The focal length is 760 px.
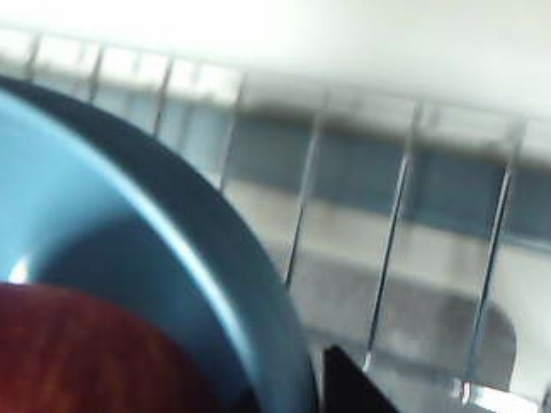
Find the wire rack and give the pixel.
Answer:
(431, 276)

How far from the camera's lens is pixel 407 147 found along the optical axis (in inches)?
9.53

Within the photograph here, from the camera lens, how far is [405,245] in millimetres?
242

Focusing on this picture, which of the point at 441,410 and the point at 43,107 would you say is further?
the point at 441,410

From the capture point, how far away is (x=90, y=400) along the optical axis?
0.10m

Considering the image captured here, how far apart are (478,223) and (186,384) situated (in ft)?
0.46

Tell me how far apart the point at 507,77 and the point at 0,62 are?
0.20 m

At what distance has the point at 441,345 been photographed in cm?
23.6

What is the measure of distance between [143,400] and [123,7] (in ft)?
0.70

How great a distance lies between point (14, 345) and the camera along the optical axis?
0.11 metres

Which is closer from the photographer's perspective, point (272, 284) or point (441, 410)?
point (272, 284)

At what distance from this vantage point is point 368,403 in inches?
3.94

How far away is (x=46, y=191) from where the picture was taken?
136 mm

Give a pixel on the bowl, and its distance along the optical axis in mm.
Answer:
(7, 225), 144 mm

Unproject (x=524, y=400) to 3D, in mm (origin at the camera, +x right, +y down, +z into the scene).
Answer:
(73, 57, 224)

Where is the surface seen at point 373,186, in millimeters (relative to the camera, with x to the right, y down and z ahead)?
(32, -7, 247)

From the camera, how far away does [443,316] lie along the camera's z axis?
0.24 m

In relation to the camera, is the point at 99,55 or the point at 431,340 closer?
the point at 431,340

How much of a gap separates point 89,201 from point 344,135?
0.13 meters
